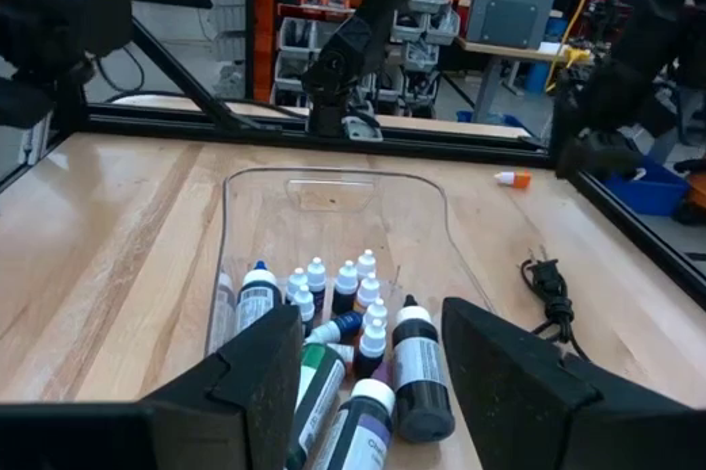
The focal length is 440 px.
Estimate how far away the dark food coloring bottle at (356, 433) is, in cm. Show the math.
True span ≈ 3.3 cm
Edges: (331, 424), (388, 446)
Span in the image = sqrt((388 - 331)^2 + (446 - 424)^2) = 61 px
Depth = focal length * true span / span in the image = 440 * 3.3 / 61 = 23.8 cm
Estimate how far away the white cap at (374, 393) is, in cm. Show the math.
True span ≈ 2.5 cm
Edges: (355, 385), (394, 401)
Span in the image = sqrt((394 - 355)^2 + (401 - 385)^2) = 42 px
Depth = focal length * true span / span in the image = 440 * 2.5 / 42 = 26.2 cm
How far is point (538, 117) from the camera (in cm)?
330.0
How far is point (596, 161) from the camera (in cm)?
45.5
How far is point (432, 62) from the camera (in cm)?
207.7
